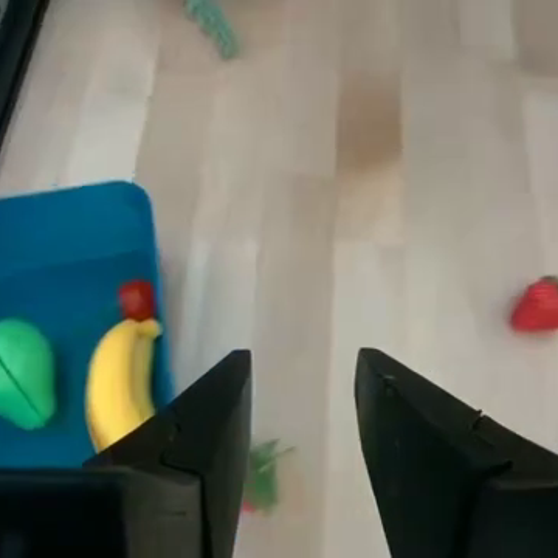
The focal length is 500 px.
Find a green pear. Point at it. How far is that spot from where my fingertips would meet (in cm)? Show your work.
Where the fingertips would meet: pixel (306, 371), depth ~ 11.0 cm
Green pear: pixel (2, 361), depth ~ 25.1 cm
Ahead = object depth - fingertip depth = 25.1 - 11.0 = 14.1 cm
Right of the fingertips ~ -14.0 cm
Down from the fingertips ~ 2.0 cm
Distance = sqrt(ahead**2 + right**2 + down**2) = sqrt(14.1**2 + (-14.0)**2 + 2.0**2) = 20.0 cm
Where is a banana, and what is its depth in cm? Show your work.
Position in the image: (120, 408)
Edge pixels: (88, 382), (148, 387)
Size in the image = sqrt((148 - 88)**2 + (387 - 382)**2) = 60 px
Actual size ~ 3.1 cm
Depth = focal length * actual size / size in the image = 500 * 3.1 / 60 = 25.8 cm
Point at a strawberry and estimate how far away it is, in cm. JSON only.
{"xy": [546, 310], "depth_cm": 29.5}
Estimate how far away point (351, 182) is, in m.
0.351
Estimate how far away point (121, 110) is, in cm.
37.2
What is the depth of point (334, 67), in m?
0.390
